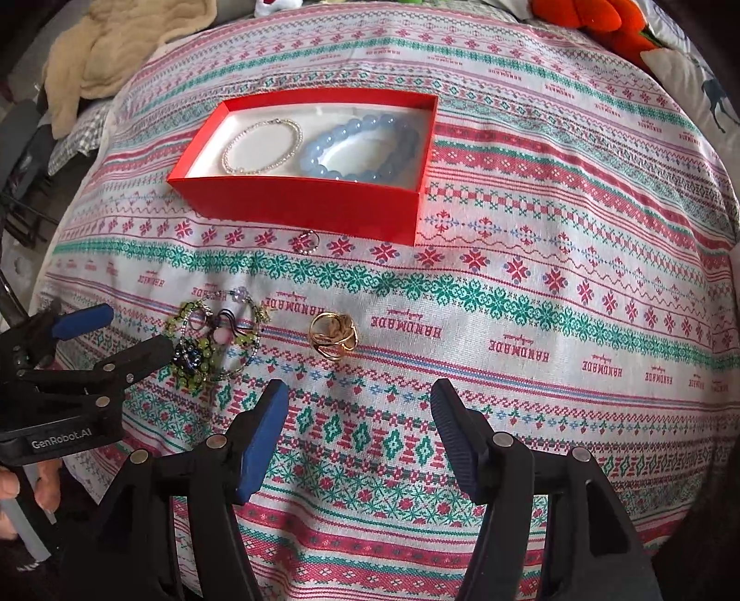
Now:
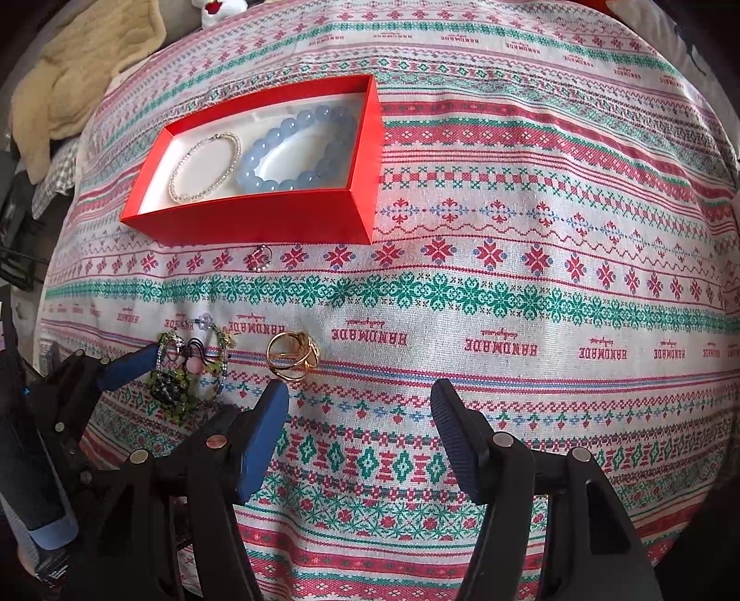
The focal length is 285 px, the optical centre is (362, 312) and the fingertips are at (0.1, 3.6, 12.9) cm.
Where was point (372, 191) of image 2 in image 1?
[421, 199]
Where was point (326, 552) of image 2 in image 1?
[339, 534]
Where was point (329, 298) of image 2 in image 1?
[374, 287]
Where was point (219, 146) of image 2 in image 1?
[279, 130]
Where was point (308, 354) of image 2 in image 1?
[348, 336]
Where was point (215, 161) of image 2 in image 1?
[274, 143]
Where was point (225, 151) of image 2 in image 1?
[286, 136]
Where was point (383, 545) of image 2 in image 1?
[397, 529]
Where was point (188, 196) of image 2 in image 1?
[244, 170]
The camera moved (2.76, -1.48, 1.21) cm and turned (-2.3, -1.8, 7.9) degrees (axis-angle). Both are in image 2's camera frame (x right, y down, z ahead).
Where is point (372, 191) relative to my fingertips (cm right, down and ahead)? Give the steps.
Match in image 1: (421, 199)
Lens distortion: too large to triangulate
Depth by eye ≈ 15.1 cm
Right of the camera ≈ 0.6 cm
Down from the camera ≈ -6.9 cm
Offset = (right, down, depth) − fingertips = (0.6, -6.9, 15.1) − (0.1, 3.6, 12.9) = (0.5, -10.5, 2.2) cm
Would closing now pinch that exact spot? no
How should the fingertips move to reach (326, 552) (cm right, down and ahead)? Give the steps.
Match in image 1: (339, 534)
Lens distortion: too large to triangulate
Depth by eye ≈ 11.4 cm
Right of the camera ≈ -1.9 cm
Down from the camera ≈ 13.2 cm
Offset = (right, down, depth) − fingertips = (-1.9, 13.2, 11.4) − (0.1, 3.6, 12.9) = (-2.0, 9.6, -1.5) cm
Would closing now pinch that exact spot? no
